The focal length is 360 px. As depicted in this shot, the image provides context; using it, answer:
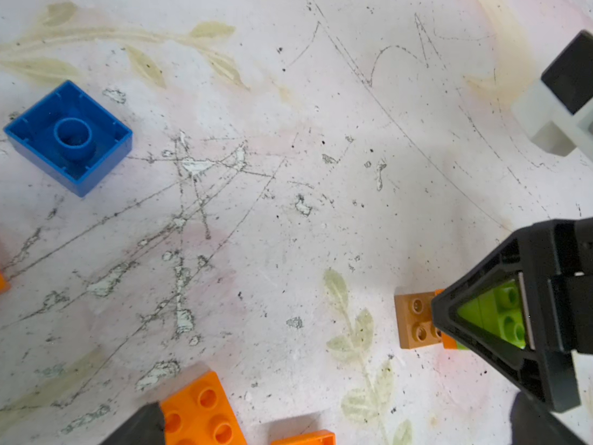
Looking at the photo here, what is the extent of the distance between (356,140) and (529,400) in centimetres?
19.3

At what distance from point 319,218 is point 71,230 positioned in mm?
125

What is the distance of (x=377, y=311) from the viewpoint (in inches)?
8.94

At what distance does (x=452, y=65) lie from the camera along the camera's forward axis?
1.039 ft

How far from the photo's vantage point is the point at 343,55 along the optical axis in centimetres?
26.5

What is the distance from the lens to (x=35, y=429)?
0.155 meters

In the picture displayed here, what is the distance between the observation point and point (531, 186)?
12.77 inches

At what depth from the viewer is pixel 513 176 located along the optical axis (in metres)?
0.316

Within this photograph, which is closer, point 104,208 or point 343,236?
point 104,208

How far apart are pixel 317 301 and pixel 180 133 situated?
0.115 m

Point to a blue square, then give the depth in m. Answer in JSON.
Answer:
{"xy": [70, 134], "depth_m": 0.168}

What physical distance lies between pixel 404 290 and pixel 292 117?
130 millimetres

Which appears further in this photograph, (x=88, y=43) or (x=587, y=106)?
(x=88, y=43)

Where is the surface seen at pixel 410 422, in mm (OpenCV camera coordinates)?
(72, 116, 218)

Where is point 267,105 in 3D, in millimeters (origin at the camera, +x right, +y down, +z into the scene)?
(-16, -68, 229)

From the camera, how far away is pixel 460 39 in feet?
1.081

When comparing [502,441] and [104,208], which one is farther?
[502,441]

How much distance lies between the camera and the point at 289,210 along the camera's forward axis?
0.719ft
